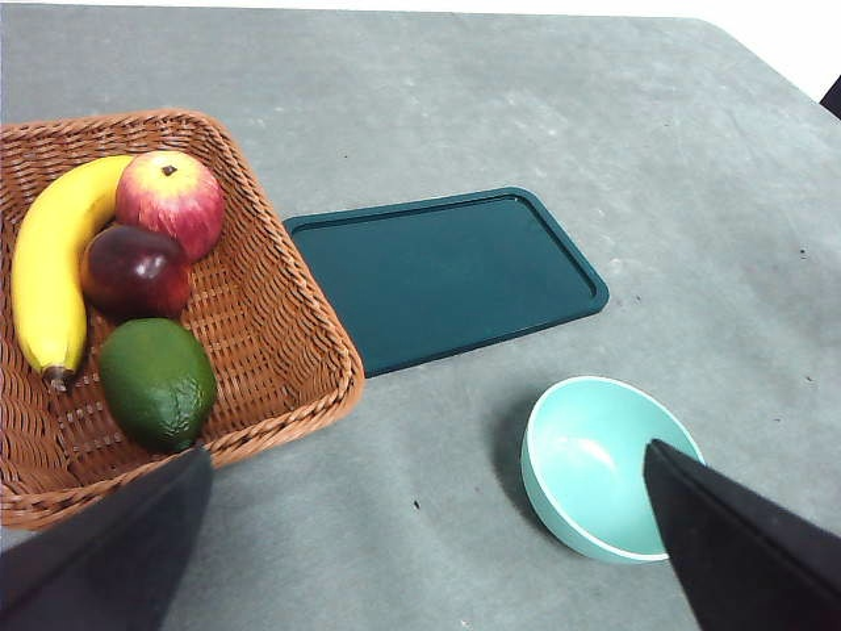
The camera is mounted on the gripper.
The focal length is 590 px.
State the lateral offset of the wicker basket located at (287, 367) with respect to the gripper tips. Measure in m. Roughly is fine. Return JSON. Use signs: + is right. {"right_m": -0.10}
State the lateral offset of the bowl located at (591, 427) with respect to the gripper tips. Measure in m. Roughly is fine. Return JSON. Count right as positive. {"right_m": 0.12}
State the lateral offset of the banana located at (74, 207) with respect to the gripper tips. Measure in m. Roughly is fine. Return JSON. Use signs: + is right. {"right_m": -0.23}
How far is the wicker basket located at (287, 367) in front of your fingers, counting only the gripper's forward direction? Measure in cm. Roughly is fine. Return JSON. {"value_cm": 25}
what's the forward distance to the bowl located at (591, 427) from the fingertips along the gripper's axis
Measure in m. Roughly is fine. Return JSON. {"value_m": 0.27}
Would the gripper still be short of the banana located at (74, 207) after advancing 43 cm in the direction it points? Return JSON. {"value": false}
